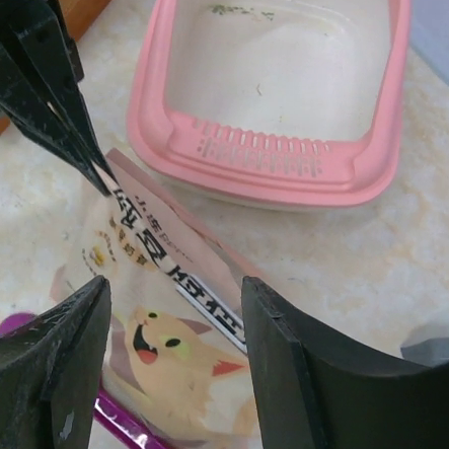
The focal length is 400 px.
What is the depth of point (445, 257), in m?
0.448
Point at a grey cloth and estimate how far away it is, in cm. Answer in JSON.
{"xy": [435, 352], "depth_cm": 37.2}
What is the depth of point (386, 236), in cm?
45.4
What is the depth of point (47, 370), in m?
0.079
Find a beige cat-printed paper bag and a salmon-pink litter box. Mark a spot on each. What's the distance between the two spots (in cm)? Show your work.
Beige cat-printed paper bag: at (175, 367), depth ~ 28.8 cm
Salmon-pink litter box: at (266, 101), depth ~ 50.8 cm
Difference in the image plane ~ 28.6 cm
Depth difference = 50.8 - 28.8 = 22.0 cm
Total distance = sqrt(difference in the image plane**2 + depth difference**2) = sqrt(28.6**2 + 22.0**2) = 36.1 cm
